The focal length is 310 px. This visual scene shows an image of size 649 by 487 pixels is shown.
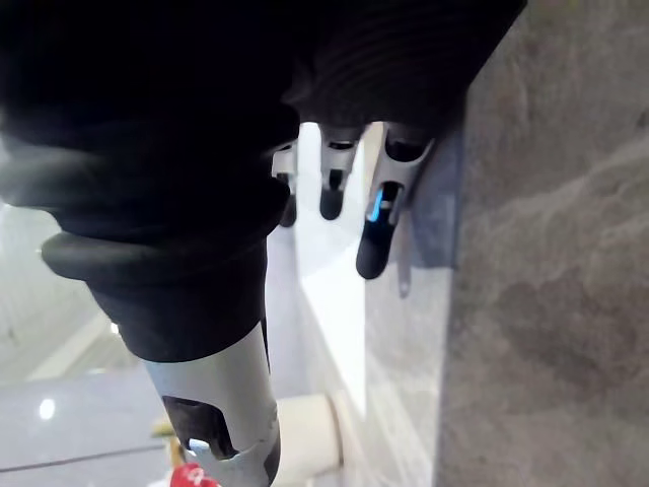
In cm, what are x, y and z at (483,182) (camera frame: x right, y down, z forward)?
(5.3, -2.4, 10.0)

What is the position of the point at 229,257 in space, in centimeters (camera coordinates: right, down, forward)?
(-1.8, 0.0, 6.0)

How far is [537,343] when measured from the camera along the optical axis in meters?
0.118

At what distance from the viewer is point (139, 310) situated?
61 millimetres

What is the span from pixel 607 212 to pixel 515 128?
4.7cm

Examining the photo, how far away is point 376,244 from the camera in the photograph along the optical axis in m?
0.127

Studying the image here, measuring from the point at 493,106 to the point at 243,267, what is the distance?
88 millimetres

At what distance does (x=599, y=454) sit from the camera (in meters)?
0.138

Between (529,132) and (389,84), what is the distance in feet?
0.187

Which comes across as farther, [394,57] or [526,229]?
[526,229]

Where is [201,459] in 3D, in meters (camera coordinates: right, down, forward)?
(-0.034, 0.058, 0.087)

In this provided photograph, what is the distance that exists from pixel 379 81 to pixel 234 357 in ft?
0.234

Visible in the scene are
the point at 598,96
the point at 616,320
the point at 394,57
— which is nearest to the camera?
the point at 394,57

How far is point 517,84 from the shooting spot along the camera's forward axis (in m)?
0.091

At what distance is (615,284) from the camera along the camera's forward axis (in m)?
0.114

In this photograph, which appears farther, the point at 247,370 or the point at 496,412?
the point at 496,412

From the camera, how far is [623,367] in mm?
127

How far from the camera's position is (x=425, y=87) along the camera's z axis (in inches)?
2.69

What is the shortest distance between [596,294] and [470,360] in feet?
0.170

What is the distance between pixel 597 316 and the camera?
11.7 cm

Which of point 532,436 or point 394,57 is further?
point 532,436

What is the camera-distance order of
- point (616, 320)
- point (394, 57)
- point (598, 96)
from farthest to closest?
point (616, 320) → point (598, 96) → point (394, 57)

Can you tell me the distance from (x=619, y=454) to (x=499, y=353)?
0.305 ft
